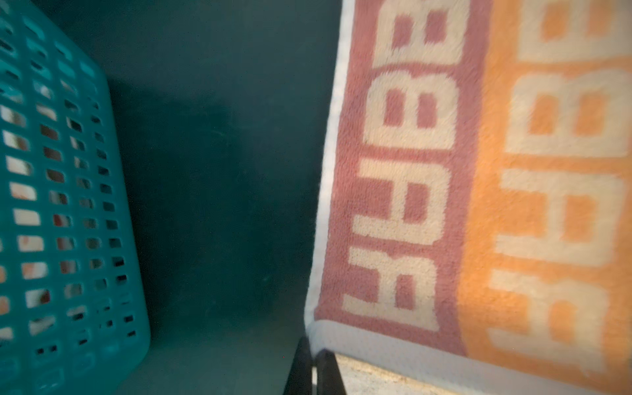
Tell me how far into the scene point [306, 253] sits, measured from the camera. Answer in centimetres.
12.7 cm or so.
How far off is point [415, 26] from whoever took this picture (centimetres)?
Somewhere near 11.0 cm.
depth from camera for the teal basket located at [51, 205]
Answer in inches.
4.1 in from the camera.
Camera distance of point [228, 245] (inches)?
About 5.5 in.
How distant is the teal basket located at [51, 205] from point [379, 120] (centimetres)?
Straight line: 16.3 cm.
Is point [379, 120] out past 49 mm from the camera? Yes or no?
yes
